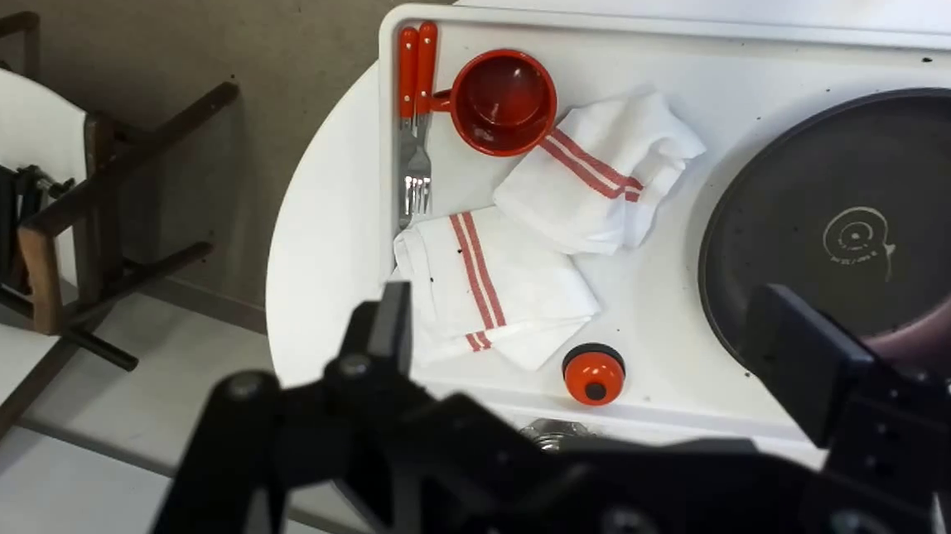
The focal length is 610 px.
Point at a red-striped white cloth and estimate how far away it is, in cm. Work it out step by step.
Pixel: (583, 191)
Opposite edges: (546, 236), (670, 111)
Apparent span = √((670 − 546)² + (236 − 111)²) = 176 px
Real span ≈ 15.6 cm
Distance = focal length × real span / apparent span = 610 × 15.6 / 176 = 54.1 cm
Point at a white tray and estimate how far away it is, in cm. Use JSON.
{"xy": [745, 77], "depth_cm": 55.0}
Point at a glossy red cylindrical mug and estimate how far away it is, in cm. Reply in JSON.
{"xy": [499, 102], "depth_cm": 58.1}
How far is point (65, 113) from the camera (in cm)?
105.6
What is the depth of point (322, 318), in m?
0.760
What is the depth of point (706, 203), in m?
0.611
